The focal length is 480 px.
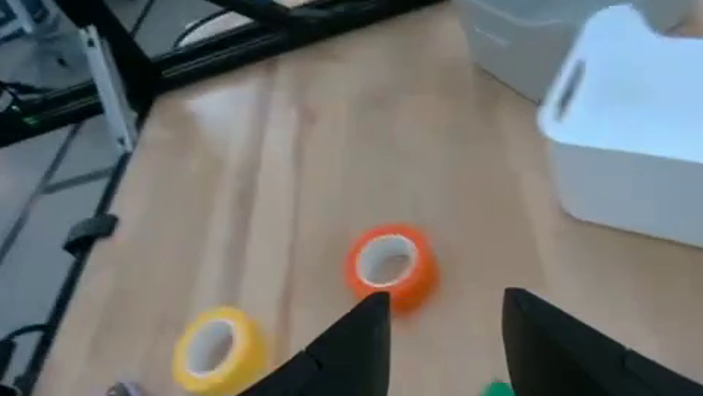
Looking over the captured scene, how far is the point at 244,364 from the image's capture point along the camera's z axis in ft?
1.06

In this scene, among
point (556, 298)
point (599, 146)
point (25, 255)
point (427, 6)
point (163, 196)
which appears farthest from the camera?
point (25, 255)

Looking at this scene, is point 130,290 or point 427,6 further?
point 427,6

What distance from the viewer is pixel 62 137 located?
8.970 feet

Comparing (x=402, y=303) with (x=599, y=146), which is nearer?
(x=599, y=146)

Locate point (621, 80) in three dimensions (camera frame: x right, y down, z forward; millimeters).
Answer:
(197, -86, 334)

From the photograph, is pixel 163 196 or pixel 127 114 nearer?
pixel 163 196

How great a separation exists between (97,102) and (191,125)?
0.20 m

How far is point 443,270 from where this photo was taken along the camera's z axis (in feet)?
1.09

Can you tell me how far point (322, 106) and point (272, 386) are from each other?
46.8 cm

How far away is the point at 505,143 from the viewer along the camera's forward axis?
0.39 m

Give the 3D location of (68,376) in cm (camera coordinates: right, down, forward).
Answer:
(-23.0, 14.6, 40.2)

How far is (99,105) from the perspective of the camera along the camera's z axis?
0.70m

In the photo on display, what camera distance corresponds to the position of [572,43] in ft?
1.10

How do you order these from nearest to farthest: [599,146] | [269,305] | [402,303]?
[599,146] → [402,303] → [269,305]

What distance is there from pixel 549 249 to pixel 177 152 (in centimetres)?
42.2

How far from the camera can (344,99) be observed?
0.51 meters

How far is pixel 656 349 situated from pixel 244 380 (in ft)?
0.85

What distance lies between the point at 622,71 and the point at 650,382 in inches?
13.20

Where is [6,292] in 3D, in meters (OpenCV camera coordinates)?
(-1.350, 0.375, 1.986)

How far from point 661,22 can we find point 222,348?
43.7 cm

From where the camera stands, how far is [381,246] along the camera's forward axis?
1.131 ft

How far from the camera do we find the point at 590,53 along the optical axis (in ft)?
1.04
